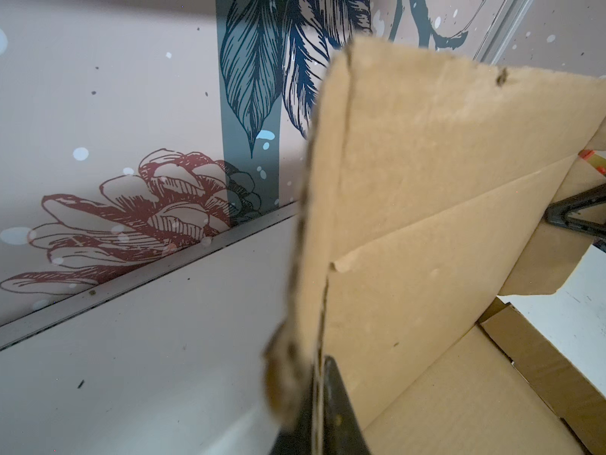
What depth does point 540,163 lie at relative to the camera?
146 millimetres

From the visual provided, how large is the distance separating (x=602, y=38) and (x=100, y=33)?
78.8cm

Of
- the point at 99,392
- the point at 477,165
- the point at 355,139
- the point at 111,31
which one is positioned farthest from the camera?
the point at 99,392

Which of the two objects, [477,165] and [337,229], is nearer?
[337,229]

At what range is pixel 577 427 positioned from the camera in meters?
0.25

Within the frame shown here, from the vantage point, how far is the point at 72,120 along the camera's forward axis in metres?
0.21

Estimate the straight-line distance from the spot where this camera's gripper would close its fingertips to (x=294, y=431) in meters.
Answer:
0.03

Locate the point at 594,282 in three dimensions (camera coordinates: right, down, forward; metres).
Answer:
(0.519, 0.092, 0.428)

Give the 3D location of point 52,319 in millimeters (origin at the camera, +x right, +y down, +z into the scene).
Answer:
(-246, 84, 267)

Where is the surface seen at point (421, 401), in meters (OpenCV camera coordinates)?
(0.115, 0.156, 0.244)

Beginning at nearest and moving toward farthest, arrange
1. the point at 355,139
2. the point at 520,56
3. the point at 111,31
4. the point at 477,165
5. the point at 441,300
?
the point at 355,139
the point at 477,165
the point at 441,300
the point at 111,31
the point at 520,56

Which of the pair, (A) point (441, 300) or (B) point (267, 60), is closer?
(A) point (441, 300)

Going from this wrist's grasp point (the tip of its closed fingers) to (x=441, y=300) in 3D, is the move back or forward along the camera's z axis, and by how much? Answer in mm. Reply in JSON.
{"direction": "forward", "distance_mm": 78}

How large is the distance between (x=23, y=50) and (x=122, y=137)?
75mm

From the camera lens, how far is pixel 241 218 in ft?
1.29

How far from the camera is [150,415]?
0.22 metres

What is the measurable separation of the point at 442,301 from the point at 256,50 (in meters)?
0.28

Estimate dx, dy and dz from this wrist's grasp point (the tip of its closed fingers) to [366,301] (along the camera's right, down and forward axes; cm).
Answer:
(2.3, -1.9, 1.4)

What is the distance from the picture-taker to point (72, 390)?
0.22 m

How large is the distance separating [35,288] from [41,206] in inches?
3.41

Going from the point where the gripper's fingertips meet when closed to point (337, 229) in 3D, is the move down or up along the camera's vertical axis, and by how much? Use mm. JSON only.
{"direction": "up", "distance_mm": 48}

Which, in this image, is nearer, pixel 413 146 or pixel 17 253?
pixel 413 146

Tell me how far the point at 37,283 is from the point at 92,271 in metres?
0.04

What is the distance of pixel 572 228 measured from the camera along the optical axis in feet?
0.72

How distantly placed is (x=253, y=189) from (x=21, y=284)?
0.25m

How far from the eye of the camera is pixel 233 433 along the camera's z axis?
21.6 centimetres

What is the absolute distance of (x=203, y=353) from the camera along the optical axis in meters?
0.25
